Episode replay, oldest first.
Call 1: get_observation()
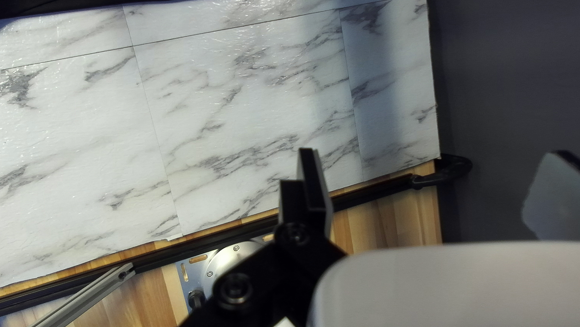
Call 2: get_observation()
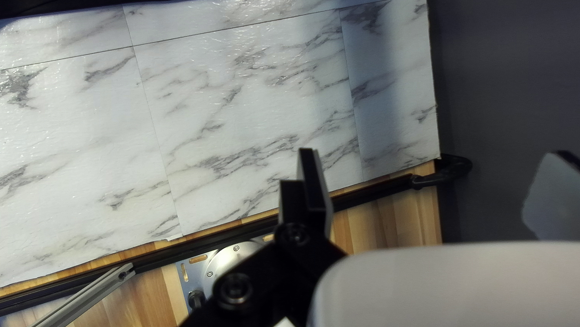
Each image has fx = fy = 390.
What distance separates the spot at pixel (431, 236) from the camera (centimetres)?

approx. 74.6 cm

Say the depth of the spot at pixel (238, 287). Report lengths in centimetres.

approx. 9.4 cm

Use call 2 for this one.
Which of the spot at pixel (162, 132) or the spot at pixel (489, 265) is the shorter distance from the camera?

the spot at pixel (489, 265)

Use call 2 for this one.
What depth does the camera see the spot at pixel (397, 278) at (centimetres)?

approx. 7.6 cm

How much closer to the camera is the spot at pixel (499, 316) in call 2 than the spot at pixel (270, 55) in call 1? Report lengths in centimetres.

50.0 cm

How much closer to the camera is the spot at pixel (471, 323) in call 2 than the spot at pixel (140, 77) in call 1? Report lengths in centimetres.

44.4 cm

